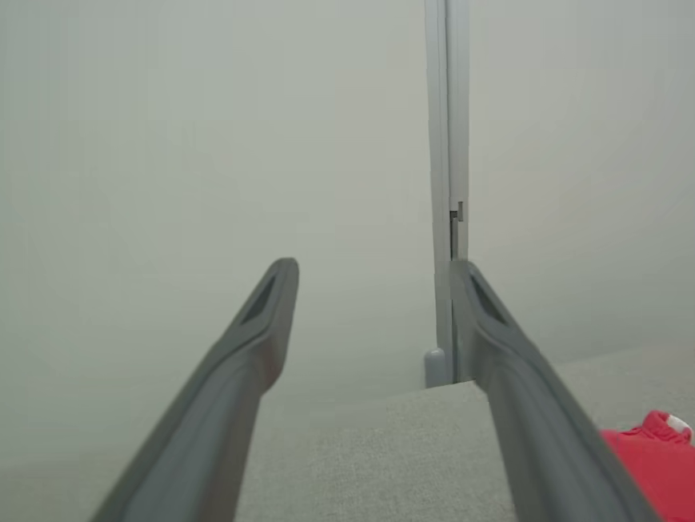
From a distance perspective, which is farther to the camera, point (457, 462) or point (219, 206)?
point (219, 206)

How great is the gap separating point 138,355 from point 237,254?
0.235 metres

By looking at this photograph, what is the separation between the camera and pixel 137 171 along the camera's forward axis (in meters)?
0.585

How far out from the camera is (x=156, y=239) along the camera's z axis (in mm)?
615

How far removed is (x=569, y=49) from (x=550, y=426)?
2.351 ft

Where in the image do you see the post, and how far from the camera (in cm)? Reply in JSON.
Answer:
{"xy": [449, 126], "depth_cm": 60.3}

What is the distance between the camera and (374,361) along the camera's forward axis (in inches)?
27.59

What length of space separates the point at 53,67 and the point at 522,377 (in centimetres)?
69.6

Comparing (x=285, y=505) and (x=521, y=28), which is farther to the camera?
(x=521, y=28)

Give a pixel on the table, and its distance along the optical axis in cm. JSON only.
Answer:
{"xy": [370, 463], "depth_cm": 33.3}

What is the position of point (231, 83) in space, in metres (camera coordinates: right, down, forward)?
(-0.164, -0.252, 0.559)

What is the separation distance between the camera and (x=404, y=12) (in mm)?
548

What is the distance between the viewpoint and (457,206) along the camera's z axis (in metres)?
0.645

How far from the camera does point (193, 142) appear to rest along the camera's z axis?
57.8 centimetres

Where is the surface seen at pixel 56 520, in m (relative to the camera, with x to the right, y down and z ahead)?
(-0.226, 0.202, 0.320)

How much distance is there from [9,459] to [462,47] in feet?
3.332

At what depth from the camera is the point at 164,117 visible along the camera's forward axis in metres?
0.566

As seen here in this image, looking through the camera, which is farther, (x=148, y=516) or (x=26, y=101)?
(x=26, y=101)

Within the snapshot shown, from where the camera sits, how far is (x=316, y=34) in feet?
1.796
